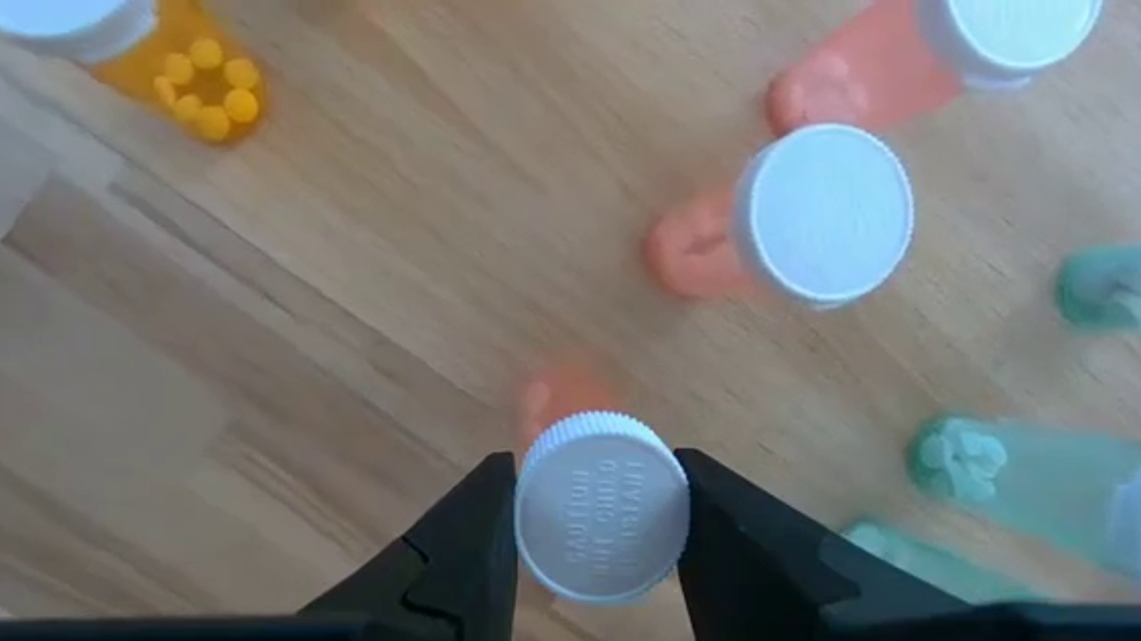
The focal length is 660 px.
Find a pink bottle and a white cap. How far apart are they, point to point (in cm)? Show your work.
Pink bottle: at (922, 49), depth ≈ 10.4 cm
White cap: at (601, 495), depth ≈ 9.1 cm
Gap in the image plane ≈ 8.6 cm
Depth gap = 10.4 - 9.1 = 1.3 cm
Total distance = sqrt(gap in the image plane^2 + depth gap^2) = sqrt(8.6^2 + 1.3^2) = 8.7 cm
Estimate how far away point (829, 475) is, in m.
0.16
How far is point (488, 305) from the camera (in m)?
0.15
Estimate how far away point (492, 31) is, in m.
0.15
